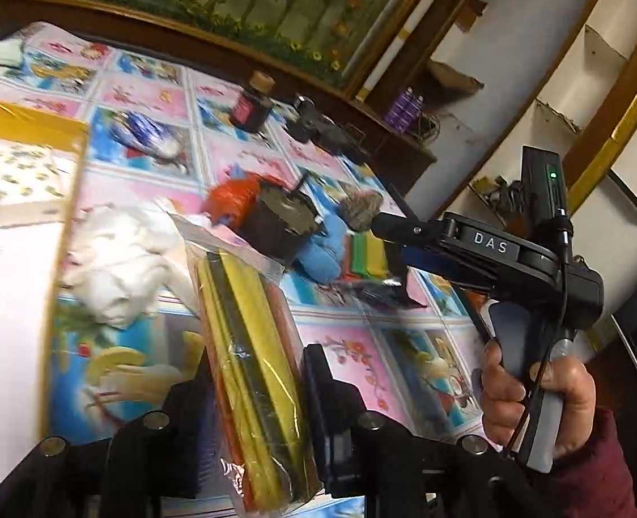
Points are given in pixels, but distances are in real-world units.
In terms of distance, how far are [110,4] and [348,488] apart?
4.804 ft

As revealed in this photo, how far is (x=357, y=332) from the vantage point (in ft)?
1.067

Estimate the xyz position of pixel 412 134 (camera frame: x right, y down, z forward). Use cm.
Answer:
(51.4, -65.2, 173.4)

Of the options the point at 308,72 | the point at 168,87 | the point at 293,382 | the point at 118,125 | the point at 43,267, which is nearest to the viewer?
the point at 293,382

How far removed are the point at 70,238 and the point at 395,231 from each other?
9.28 inches

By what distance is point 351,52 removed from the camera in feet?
4.756

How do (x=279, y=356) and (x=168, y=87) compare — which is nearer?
(x=279, y=356)

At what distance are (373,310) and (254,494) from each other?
302mm

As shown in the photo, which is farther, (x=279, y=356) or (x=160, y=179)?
(x=160, y=179)

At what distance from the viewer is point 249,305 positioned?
0.348 ft

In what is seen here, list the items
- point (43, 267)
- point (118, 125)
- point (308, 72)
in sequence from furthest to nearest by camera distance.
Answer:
point (308, 72)
point (118, 125)
point (43, 267)

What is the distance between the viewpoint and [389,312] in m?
0.382

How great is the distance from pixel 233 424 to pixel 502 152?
1.564 m

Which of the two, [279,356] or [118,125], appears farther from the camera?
[118,125]

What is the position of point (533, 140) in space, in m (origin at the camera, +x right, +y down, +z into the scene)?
(0.958, -0.507, 1.257)

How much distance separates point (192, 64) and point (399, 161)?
4.251ft

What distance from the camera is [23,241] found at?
0.172 m

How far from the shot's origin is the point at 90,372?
0.157 metres

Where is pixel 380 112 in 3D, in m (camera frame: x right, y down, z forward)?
(0.338, -0.744, 1.671)

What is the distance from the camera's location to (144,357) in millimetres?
185

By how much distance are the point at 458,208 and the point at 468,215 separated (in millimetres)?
54

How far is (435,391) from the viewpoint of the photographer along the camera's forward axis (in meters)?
0.334

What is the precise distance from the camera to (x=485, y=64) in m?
1.569
